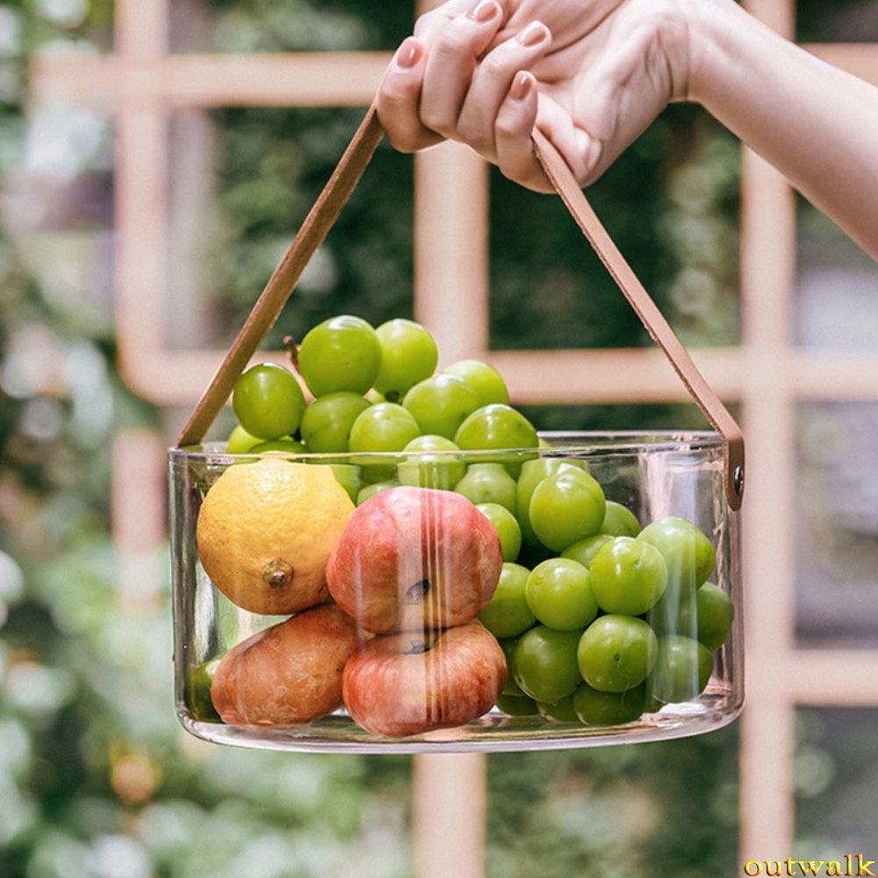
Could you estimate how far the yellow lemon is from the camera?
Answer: Roughly 60.2 cm
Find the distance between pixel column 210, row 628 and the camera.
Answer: Roughly 63.1 cm
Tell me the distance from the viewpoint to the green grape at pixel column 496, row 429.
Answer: Roughly 64.7 cm
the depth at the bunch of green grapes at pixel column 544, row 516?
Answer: Roughly 60.4 cm
